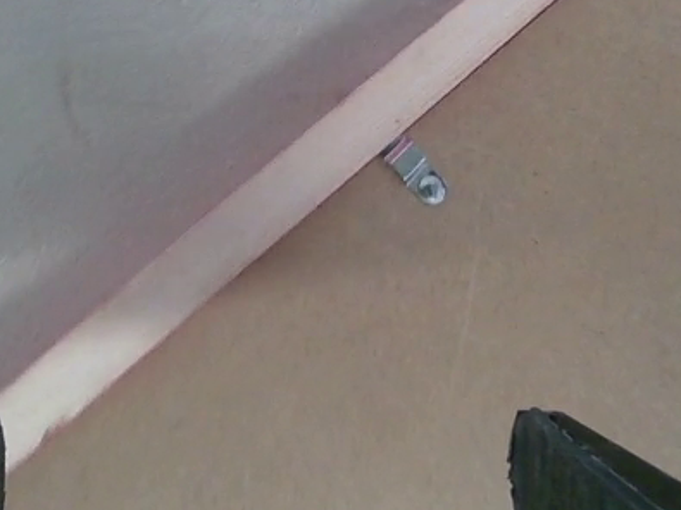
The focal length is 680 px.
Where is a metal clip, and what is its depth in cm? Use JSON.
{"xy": [404, 155], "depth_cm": 16.3}
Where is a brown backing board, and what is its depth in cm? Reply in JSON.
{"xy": [295, 466], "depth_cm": 15.4}
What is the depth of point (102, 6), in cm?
16.4
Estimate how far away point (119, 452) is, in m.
0.151
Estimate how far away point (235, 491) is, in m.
0.152
